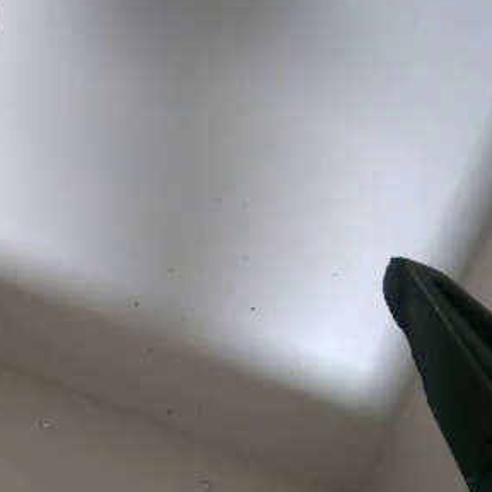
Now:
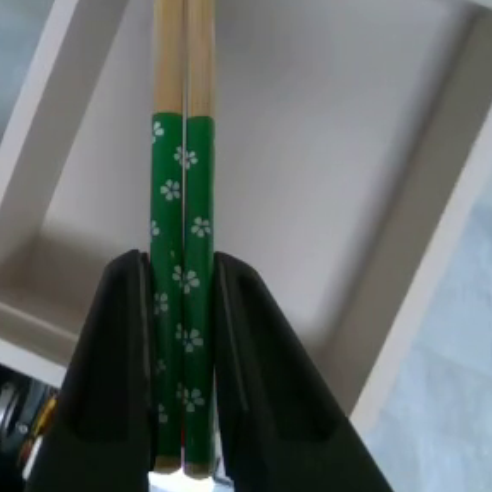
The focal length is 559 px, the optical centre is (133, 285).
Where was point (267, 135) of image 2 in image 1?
[294, 71]
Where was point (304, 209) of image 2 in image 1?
[357, 193]
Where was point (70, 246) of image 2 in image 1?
out of view
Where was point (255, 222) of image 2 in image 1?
[276, 218]
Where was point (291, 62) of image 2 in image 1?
out of view
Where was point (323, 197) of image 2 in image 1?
[388, 172]
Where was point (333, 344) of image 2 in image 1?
[404, 409]
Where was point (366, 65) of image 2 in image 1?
out of view
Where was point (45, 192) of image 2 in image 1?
out of view
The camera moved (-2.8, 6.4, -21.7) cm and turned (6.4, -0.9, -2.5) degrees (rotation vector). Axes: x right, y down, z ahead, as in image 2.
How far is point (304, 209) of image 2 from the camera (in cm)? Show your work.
Match in image 1: (357, 193)
Lens distortion: small
Without the rotation = (357, 193) rotated by (-6.4, 0.9, 2.5) degrees = (367, 266)
Parallax in x = 367 − 304 = 63 px
Pixels from centre = 367 − 133 = 234 px
Depth = (focal length × move right − pixels from centre × move ahead) ÷ parallax = (559 × (-2.8) − 234 × (-21.7)) ÷ 63 = (-1565.2 − (-5077.8)) ÷ 63 = 3512.6 ÷ 63 = 55.8 cm
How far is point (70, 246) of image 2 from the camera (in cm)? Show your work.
Match in image 1: out of view, so can't triangulate
Depth by eye ≈ 58.1 cm
